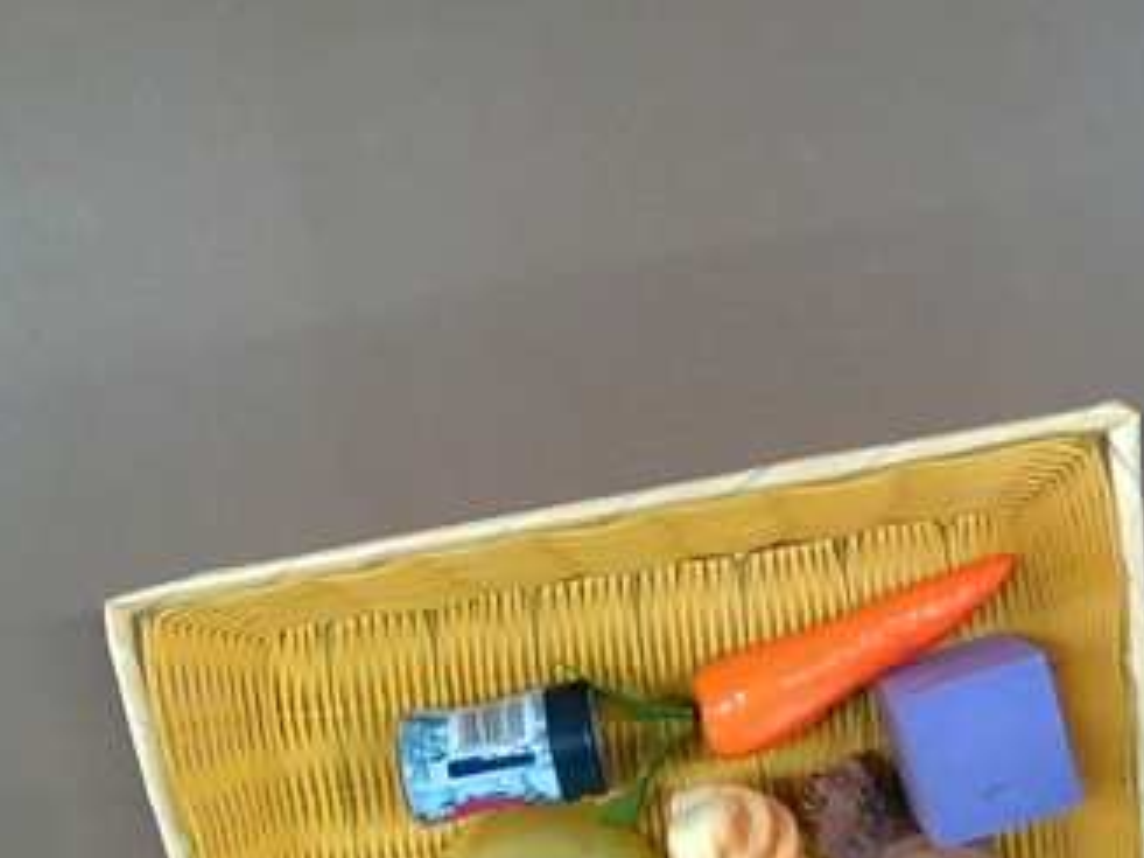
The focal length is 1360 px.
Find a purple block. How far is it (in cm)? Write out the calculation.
Location: (974, 716)
Opposite edges: (951, 645), (1005, 827)
Apparent size = √((1005 - 951)² + (827 - 645)²) = 190 px
Physical size ≈ 7.4 cm
Depth = focal length · physical size / apparent size = 1360 · 7.4 / 190 = 53.0 cm
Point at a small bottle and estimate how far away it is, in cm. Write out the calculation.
Location: (509, 751)
Opposite edges: (400, 772), (596, 736)
Apparent size = √((596 - 400)² + (772 - 736)²) = 199 px
Physical size ≈ 7.9 cm
Depth = focal length · physical size / apparent size = 1360 · 7.9 / 199 = 54.0 cm
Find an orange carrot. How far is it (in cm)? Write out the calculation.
Location: (757, 695)
Opposite edges: (700, 720), (973, 611)
Apparent size = √((973 - 700)² + (720 - 611)²) = 294 px
Physical size ≈ 11.8 cm
Depth = focal length · physical size / apparent size = 1360 · 11.8 / 294 = 54.6 cm
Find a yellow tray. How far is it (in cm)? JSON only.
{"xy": [267, 677], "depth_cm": 57.3}
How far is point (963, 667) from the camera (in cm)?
53.1
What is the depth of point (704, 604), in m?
0.566
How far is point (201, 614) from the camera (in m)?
0.526
